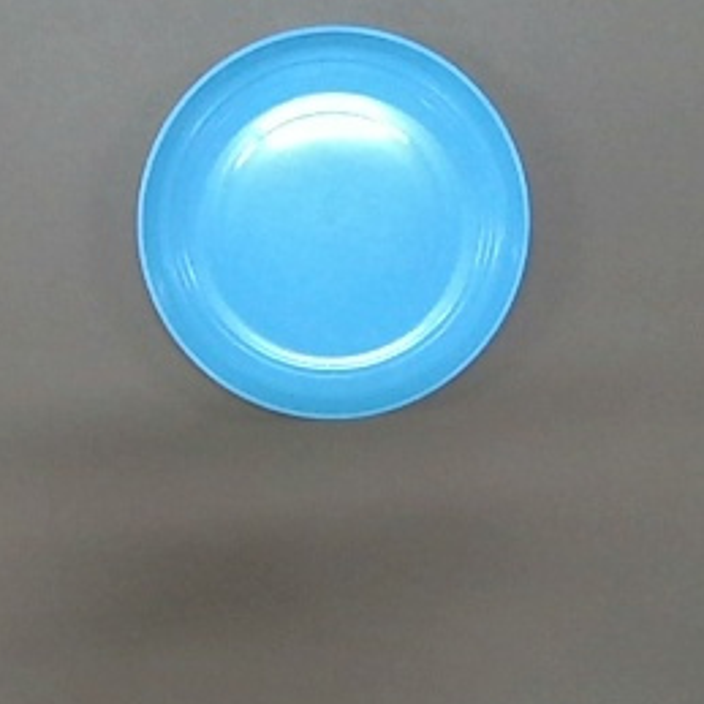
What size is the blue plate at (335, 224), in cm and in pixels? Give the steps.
Physical size ~ 20.0 cm
Edge pixels: (334, 25), (334, 419)
Apparent size = 419 - 25 = 394 px
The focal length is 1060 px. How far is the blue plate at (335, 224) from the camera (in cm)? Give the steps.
Depth = focal length * physical size / apparent size = 1060 * 20.0 / 394 = 53.8 cm
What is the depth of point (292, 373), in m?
0.558
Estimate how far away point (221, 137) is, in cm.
54.1
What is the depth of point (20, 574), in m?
0.589
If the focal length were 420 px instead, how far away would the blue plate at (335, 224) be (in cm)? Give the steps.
Depth = focal length * physical size / apparent size = 420 * 20.0 / 394 = 21.3 cm
